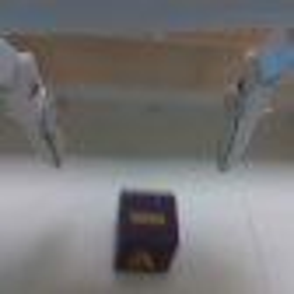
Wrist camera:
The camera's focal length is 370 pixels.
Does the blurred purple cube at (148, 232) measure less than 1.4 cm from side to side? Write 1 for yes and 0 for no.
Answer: 0
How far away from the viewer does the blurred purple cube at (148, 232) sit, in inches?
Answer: Looking through the camera, the blurred purple cube at (148, 232) is about 8.2 in away.
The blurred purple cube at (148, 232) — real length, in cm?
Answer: At its longest, the blurred purple cube at (148, 232) measures roughly 4.8 cm.
